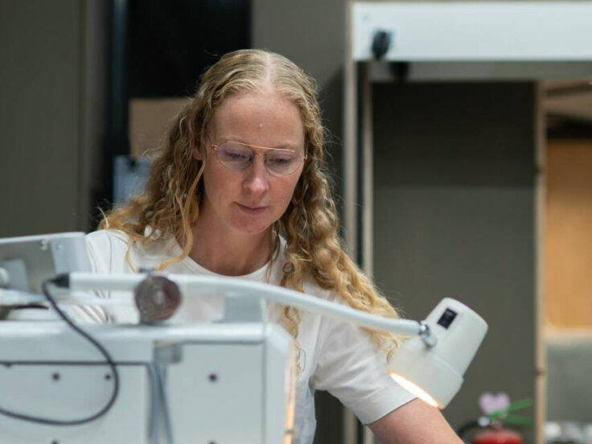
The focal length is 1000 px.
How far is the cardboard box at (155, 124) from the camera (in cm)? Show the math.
Endpoints: (128, 103), (188, 103)
Physical span ≈ 23.3 cm
Span in the image = 188 - 128 = 60 px
Distance = focal length · physical span / span in the image = 1000 · 23.3 / 60 = 388.3 cm
